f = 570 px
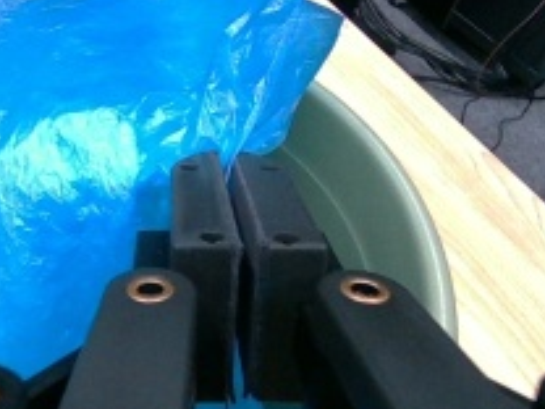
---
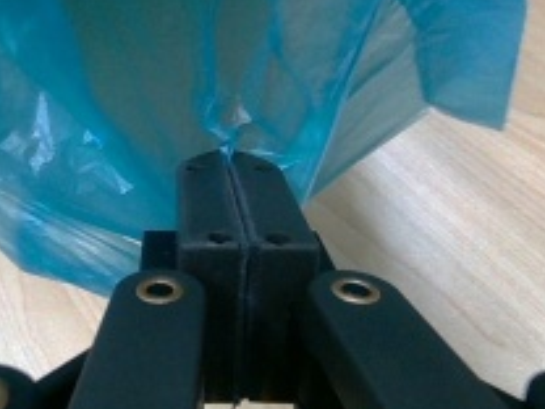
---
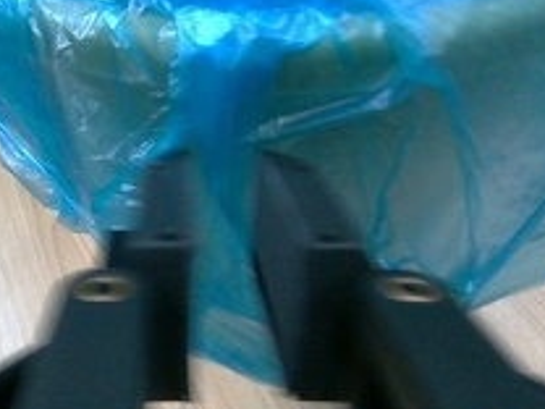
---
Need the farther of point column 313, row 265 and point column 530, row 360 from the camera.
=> Point column 530, row 360.
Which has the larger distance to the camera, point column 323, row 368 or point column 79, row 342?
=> Point column 323, row 368.
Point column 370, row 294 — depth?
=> 73 mm.
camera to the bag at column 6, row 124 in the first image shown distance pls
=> 136 mm.
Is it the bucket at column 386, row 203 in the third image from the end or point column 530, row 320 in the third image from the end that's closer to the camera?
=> The bucket at column 386, row 203 in the third image from the end.
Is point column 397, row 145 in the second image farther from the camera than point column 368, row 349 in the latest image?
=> Yes.
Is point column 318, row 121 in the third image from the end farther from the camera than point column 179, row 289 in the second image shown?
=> Yes.
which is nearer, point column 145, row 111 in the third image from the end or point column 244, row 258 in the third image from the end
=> Point column 244, row 258 in the third image from the end.
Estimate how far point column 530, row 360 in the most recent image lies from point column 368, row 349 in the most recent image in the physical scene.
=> 229 mm.
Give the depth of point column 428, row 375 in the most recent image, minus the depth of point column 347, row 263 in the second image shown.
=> -180 mm.
